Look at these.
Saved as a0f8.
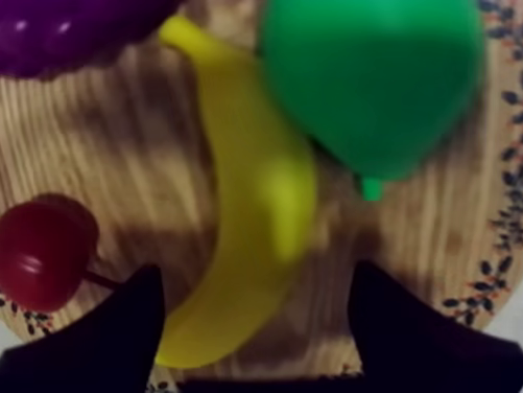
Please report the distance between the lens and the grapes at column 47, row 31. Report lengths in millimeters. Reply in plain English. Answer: 112 mm, roughly.
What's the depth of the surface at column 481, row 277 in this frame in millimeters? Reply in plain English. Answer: I'd estimate 171 mm.
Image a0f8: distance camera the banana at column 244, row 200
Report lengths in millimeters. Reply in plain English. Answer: 139 mm.
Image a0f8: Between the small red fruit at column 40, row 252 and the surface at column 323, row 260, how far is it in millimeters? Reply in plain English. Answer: Straight line: 124 mm.
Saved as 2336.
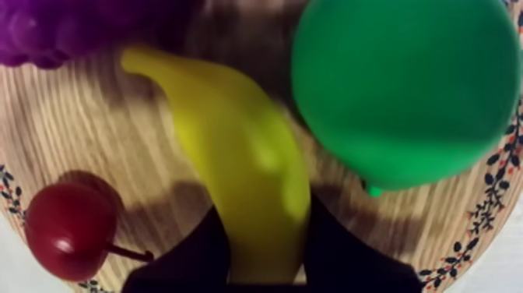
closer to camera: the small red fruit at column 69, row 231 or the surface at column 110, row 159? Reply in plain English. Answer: The small red fruit at column 69, row 231 is closest.
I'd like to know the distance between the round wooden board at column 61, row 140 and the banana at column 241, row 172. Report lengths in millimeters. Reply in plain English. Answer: roughly 109 mm
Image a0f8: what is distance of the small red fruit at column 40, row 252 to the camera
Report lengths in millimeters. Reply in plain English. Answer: That's 144 mm.
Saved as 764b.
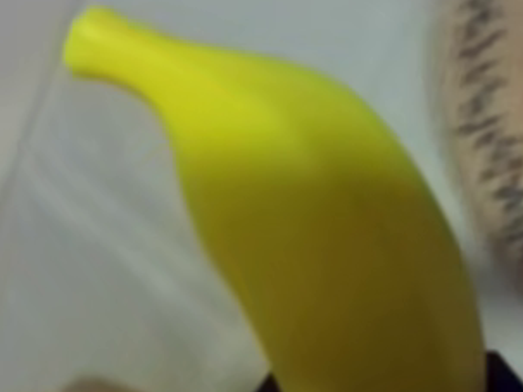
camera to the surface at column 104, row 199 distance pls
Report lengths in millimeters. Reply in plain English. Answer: The camera is 443 mm from the surface at column 104, row 199.
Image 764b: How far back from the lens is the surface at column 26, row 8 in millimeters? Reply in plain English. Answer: 425 mm or so.
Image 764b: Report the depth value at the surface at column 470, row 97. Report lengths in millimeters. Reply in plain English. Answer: 314 mm, roughly.
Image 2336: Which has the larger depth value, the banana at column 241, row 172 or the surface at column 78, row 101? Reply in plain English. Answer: The surface at column 78, row 101 is deeper.
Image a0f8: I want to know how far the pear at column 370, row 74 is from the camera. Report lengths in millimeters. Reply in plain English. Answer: Its depth is about 99 mm.
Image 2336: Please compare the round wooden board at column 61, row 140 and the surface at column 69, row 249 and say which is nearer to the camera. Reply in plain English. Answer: The surface at column 69, row 249 is closest.
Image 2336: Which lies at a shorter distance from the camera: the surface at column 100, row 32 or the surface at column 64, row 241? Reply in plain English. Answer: Going with the surface at column 100, row 32.
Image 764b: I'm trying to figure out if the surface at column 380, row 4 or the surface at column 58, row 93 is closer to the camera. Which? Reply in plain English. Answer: Closer: the surface at column 380, row 4
